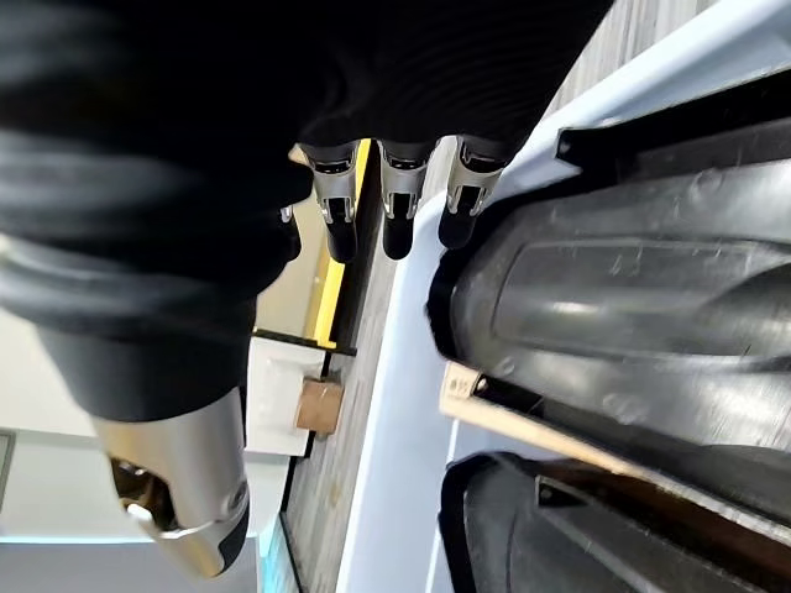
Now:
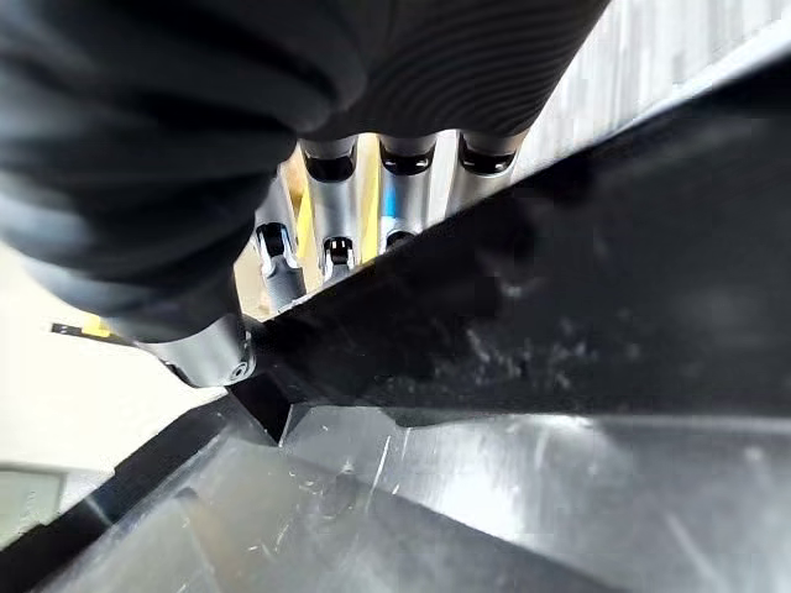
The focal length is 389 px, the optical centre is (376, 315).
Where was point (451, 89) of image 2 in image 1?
on the gripper
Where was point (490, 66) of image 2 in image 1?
on the gripper
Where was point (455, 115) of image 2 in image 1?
on the gripper
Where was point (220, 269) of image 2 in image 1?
on the gripper
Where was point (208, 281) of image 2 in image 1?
on the gripper
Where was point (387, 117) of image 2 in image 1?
on the gripper
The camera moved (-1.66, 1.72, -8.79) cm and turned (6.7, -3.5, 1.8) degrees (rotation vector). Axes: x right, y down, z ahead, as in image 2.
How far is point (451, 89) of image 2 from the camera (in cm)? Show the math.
Match in image 1: it moves with the camera, so can't triangulate
Depth by eye: about 7.5 cm
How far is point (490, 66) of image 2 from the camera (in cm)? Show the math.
Match in image 1: it moves with the camera, so can't triangulate
Depth by eye: about 6.9 cm
